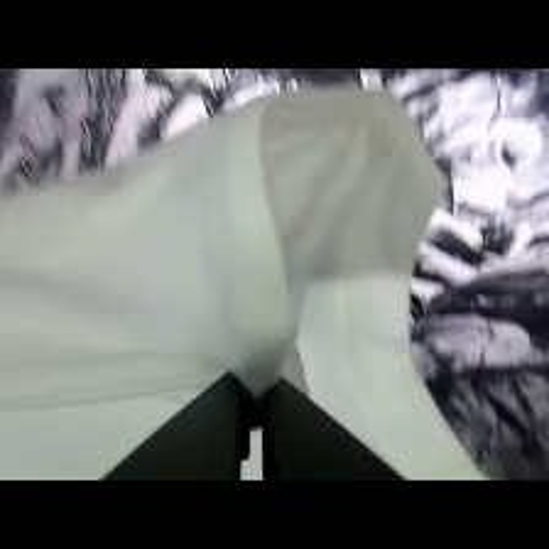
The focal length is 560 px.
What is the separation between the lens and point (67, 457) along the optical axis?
0.308 meters

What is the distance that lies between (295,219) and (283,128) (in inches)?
1.56

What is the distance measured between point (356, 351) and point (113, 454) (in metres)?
0.142

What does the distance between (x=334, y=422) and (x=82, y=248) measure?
193mm

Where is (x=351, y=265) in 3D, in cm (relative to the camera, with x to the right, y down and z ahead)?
(5.1, -1.8, 25.3)

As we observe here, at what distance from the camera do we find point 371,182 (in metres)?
0.241

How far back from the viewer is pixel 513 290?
0.231 meters

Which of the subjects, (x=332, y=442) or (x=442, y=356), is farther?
(x=442, y=356)

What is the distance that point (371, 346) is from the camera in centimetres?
25.8

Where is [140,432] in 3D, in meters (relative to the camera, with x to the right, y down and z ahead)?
(-0.052, 0.067, 0.297)

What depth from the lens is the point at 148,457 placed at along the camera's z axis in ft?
0.341

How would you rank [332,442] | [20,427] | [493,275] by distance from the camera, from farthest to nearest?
[20,427] → [493,275] → [332,442]

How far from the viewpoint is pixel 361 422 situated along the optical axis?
0.267 m

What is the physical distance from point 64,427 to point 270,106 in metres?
0.197

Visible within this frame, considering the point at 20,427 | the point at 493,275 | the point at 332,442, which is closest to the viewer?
the point at 332,442

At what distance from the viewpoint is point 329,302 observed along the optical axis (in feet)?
0.852

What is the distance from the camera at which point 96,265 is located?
0.280m

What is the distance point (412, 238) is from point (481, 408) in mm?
82

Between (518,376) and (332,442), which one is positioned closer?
(332,442)

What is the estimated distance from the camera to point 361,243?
24.9cm

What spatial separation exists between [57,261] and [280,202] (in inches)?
4.59

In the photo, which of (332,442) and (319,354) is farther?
(319,354)

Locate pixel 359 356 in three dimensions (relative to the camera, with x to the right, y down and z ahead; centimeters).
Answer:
(5.6, 2.4, 26.1)
